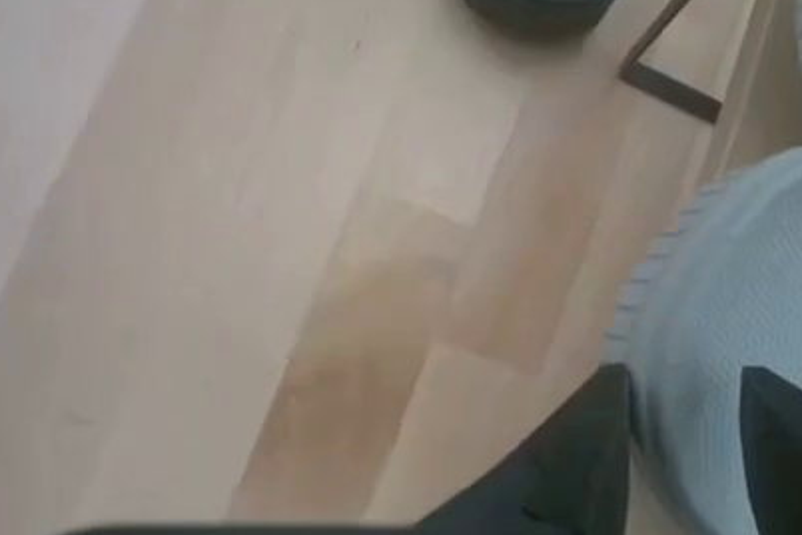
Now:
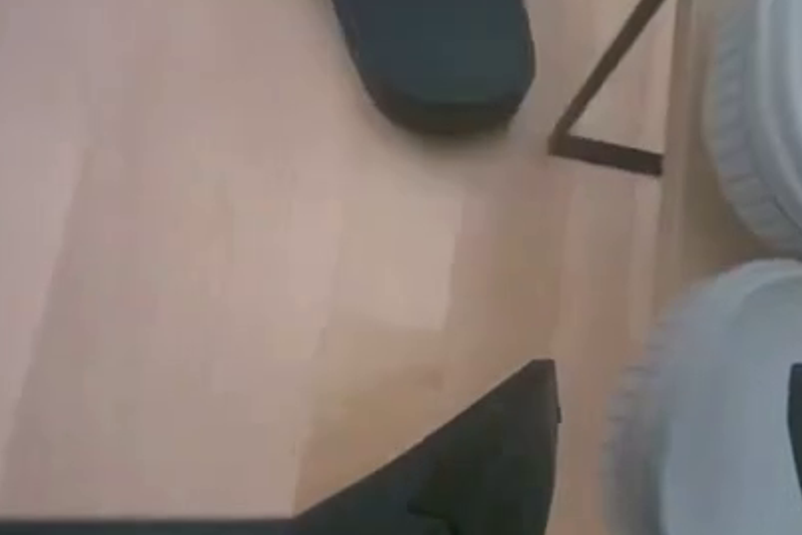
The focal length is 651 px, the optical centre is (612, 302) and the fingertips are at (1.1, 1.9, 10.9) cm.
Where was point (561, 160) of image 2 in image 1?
[626, 87]
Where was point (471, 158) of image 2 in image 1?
[540, 69]
